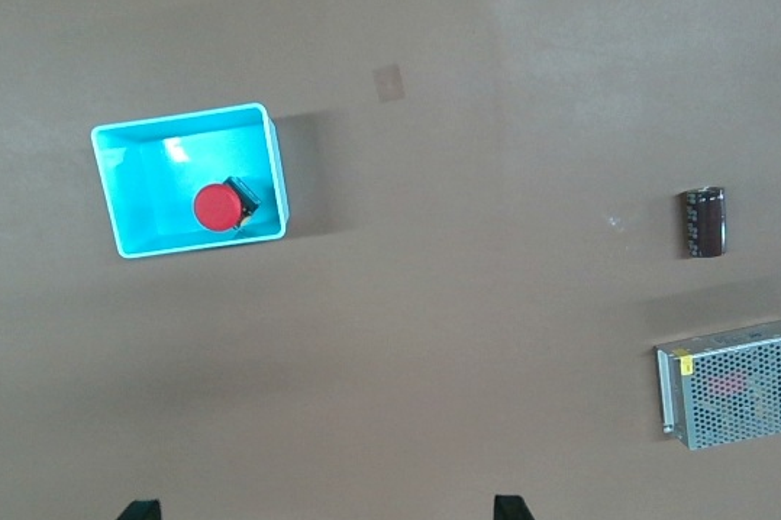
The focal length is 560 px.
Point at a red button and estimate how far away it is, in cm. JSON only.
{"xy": [219, 206], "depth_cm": 45.2}
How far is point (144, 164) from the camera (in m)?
0.516
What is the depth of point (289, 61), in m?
0.497
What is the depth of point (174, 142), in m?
0.514
